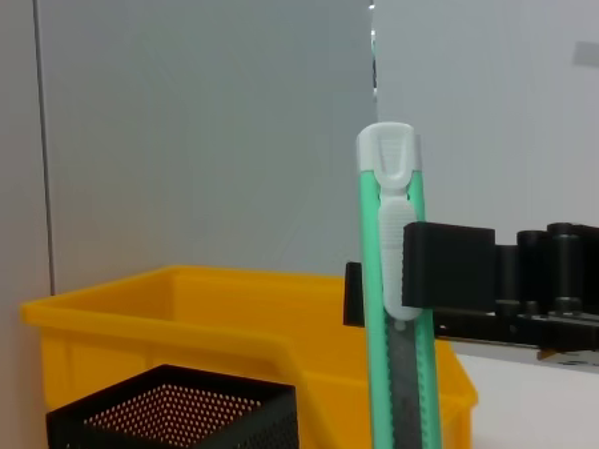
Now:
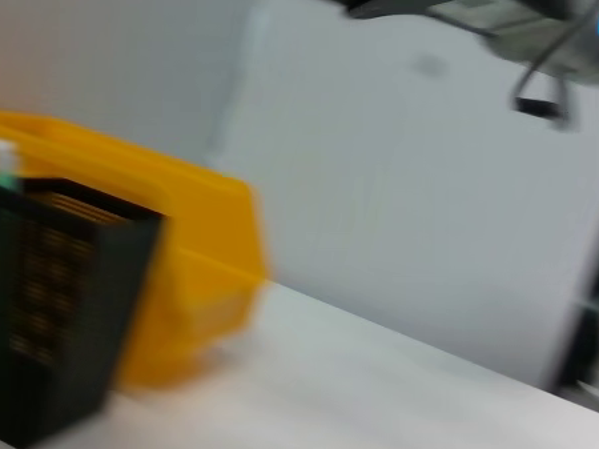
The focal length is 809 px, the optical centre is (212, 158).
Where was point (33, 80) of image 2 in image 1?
[142, 234]
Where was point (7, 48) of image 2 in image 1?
[100, 213]
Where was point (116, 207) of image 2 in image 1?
[232, 388]
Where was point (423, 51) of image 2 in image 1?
[585, 40]
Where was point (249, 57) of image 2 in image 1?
[385, 114]
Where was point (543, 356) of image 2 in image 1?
out of view
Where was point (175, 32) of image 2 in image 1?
[287, 122]
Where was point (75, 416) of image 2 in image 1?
out of view
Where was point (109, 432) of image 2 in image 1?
out of view
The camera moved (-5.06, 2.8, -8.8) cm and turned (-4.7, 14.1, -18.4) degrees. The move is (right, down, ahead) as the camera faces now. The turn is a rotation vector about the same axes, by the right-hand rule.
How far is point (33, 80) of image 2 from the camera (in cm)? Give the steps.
Same point in image 1: (142, 234)
Lens distortion: small
Corrected for the turn = (142, 234) rotated by (4.7, -14.1, 18.4) degrees = (-74, 110)
Shift in x = -74 - 33 = -107 px
Pixels from centre = -74 - 212 = -286 px
Depth = (focal length * move right - pixels from centre * move ahead) / shift = (809 * (-5.06) - (-286) * (-8.8)) / (-107) = (-4093.54 - 2516.8) / (-107) = -6610.34 / (-107) = 61.8 cm
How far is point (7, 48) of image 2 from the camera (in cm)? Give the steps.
Same point in image 1: (100, 213)
Lens distortion: small
Corrected for the turn = (100, 213) rotated by (4.7, -14.1, 18.4) degrees = (-113, 75)
Shift in x = -113 - 7 = -120 px
Pixels from centre = -113 - 212 = -325 px
Depth = (focal length * move right - pixels from centre * move ahead) / shift = (809 * (-5.06) - (-325) * (-8.8)) / (-120) = (-4093.54 - 2860) / (-120) = -6953.54 / (-120) = 57.9 cm
